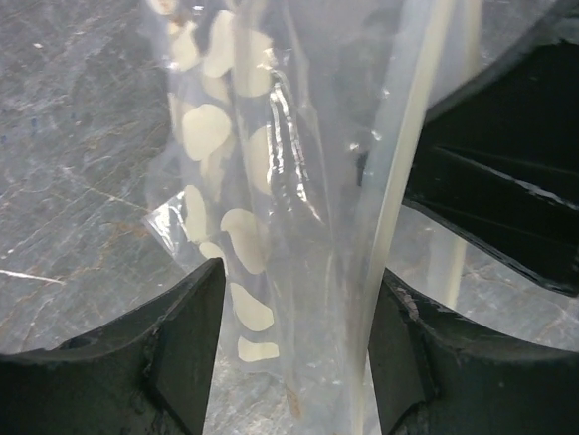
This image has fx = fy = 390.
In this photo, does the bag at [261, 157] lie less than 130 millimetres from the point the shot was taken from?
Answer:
Nope.
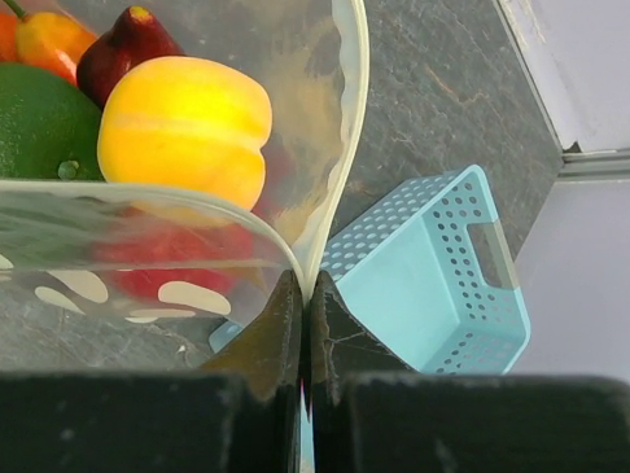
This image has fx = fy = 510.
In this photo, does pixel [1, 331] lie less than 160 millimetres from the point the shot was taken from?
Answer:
Nope.
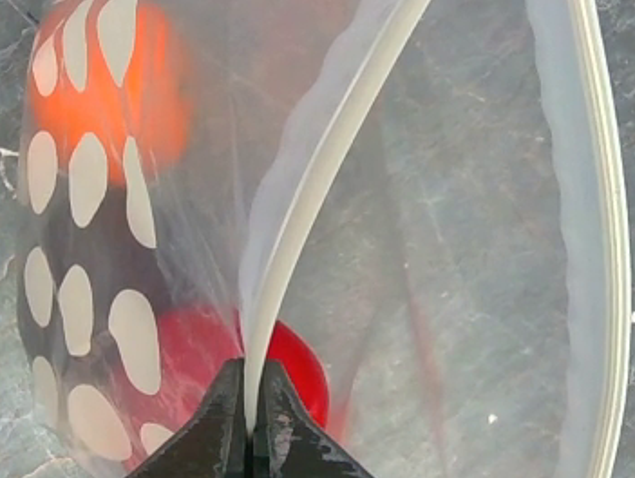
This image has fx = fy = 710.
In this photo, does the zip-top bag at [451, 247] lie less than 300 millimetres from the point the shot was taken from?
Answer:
Nope.
